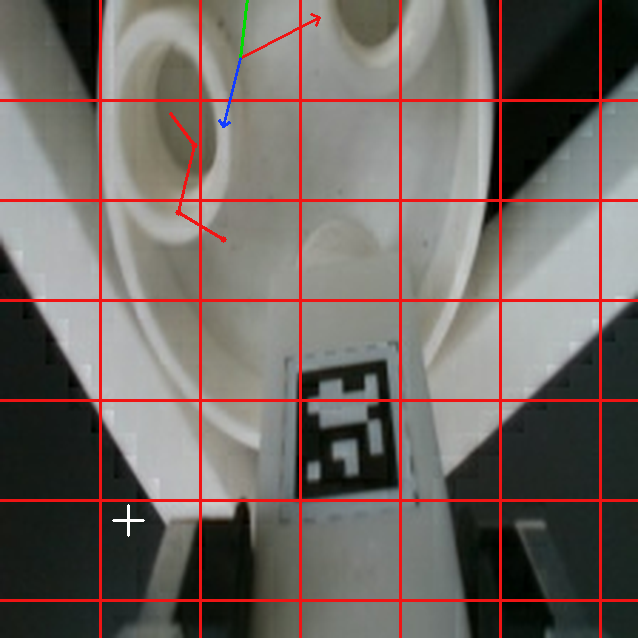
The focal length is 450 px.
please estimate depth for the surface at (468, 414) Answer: 13.6 cm
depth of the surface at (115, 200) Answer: 12.1 cm
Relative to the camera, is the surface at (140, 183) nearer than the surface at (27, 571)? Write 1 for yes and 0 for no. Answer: 1
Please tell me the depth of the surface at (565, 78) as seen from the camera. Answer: 14.1 cm
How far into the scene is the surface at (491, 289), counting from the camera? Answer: 13.5 cm
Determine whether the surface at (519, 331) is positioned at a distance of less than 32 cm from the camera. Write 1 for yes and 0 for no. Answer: 1
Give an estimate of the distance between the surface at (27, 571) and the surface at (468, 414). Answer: 18.2 cm
